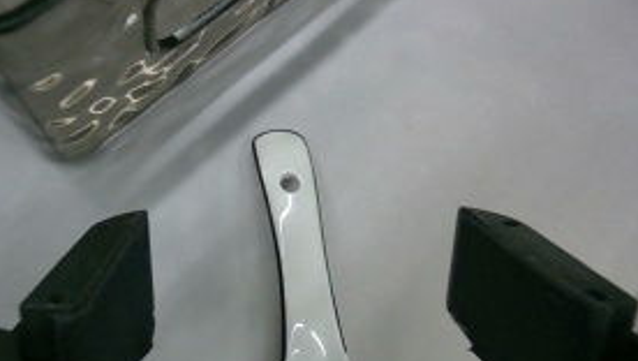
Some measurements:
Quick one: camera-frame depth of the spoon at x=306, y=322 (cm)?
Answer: 15.0
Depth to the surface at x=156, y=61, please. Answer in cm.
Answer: 12.6
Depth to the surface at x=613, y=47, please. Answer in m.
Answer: 0.214
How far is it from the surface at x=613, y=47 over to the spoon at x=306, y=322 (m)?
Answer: 0.166
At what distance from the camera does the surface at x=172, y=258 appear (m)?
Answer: 0.144
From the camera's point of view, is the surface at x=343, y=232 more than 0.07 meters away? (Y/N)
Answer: Y.
